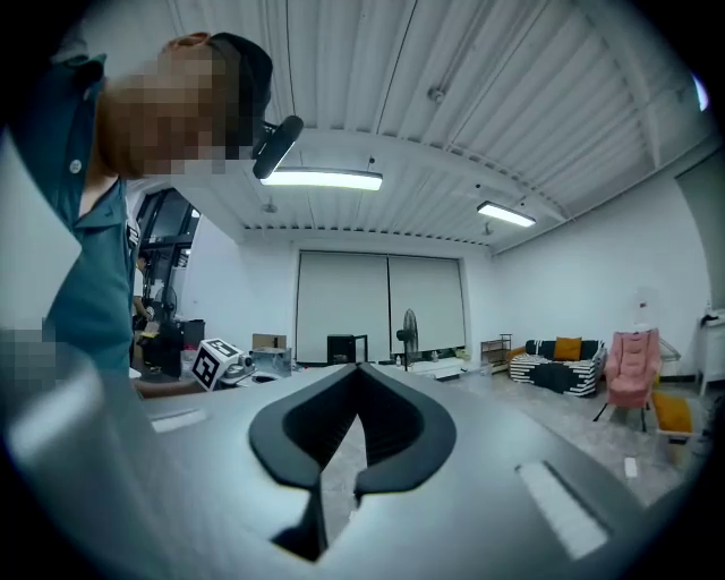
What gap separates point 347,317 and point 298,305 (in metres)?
0.94

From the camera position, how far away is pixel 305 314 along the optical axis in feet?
10.01

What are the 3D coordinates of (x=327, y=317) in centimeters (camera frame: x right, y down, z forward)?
(-65.0, 62.7, 310.1)

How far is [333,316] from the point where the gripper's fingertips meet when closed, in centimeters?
311.2

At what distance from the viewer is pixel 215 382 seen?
208 millimetres

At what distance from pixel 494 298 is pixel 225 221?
5.59 metres

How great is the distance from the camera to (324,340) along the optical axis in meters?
3.02

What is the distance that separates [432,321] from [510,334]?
6.244ft

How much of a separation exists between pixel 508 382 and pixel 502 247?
285.4cm

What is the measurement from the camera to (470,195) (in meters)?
2.01

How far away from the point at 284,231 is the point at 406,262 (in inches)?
98.12

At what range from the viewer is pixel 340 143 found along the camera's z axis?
124.9 cm

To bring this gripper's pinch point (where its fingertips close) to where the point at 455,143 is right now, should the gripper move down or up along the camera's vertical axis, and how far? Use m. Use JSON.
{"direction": "up", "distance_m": 1.431}

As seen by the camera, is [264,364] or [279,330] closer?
[264,364]

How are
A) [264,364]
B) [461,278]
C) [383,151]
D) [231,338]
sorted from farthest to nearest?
1. [461,278]
2. [231,338]
3. [264,364]
4. [383,151]

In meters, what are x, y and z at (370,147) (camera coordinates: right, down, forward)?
(0.069, -1.203, 1.286)

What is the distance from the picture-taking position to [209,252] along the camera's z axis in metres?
2.78

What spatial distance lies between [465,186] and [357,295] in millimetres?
2488

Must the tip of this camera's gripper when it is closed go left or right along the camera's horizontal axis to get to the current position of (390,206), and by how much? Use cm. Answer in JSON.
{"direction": "right", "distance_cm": 41.4}

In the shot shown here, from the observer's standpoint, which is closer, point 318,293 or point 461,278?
point 318,293

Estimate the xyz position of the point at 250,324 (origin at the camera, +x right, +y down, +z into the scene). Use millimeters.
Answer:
(-2022, 735, 2736)

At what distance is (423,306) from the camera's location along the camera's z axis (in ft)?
11.10

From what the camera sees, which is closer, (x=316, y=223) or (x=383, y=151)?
(x=383, y=151)

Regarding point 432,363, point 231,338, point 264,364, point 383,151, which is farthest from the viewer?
point 432,363

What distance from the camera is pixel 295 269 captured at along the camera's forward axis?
303.2cm

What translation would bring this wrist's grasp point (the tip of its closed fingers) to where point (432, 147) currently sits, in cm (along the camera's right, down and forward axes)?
(68.2, -138.5, 124.9)

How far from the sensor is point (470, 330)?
322.4cm
